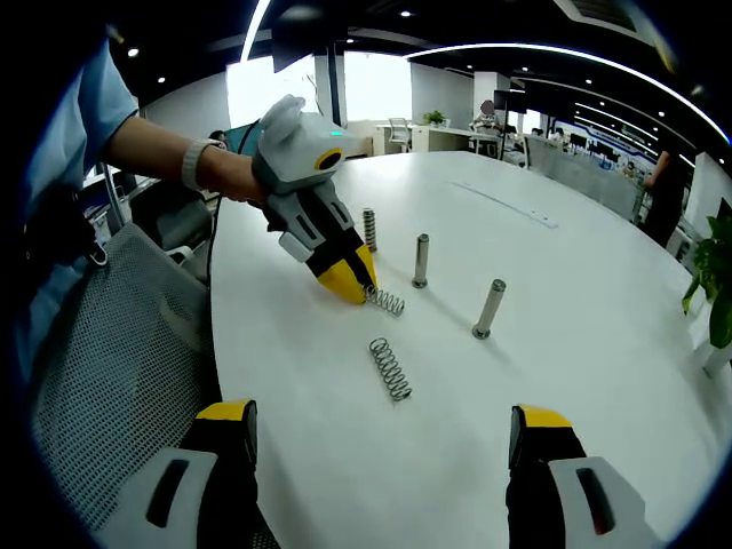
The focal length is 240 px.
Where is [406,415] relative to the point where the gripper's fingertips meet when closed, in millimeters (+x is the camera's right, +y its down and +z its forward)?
(17, 28, 32)

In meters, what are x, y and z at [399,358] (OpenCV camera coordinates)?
(0.019, 0.056, 0.195)

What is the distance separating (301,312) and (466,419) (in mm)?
182

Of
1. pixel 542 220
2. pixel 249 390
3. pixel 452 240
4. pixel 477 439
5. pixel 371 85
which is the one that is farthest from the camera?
pixel 371 85

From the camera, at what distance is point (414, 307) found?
240 mm

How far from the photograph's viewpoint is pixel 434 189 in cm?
52.2

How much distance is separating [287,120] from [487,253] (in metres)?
0.290

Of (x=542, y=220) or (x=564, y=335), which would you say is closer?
(x=564, y=335)

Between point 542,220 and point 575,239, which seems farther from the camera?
point 542,220

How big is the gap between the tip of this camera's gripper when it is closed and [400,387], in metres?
0.044

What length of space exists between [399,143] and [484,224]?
3958mm

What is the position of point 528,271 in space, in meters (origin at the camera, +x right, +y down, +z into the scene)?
(0.203, -0.026, 0.278)

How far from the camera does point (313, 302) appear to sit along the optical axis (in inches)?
9.87

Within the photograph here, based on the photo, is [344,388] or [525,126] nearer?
[344,388]

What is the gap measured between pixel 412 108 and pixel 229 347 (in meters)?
4.999

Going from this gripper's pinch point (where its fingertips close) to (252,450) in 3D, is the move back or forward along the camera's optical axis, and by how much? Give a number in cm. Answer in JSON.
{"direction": "back", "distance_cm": 5.9}

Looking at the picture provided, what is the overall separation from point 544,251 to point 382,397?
1.103 ft

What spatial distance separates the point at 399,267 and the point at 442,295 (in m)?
0.067

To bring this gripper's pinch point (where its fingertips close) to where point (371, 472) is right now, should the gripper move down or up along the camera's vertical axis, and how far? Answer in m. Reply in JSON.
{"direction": "down", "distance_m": 0.057}

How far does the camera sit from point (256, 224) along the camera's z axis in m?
0.423

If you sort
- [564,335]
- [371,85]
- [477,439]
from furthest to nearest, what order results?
[371,85] → [564,335] → [477,439]

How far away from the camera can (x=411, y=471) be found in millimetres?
125

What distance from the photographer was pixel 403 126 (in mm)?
3315

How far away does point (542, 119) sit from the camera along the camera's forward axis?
9.370ft

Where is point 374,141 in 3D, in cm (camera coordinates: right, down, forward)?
(-3.8, -274.9, 385.3)

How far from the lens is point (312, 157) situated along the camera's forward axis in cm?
16.7

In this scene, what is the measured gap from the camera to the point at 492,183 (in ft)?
1.938
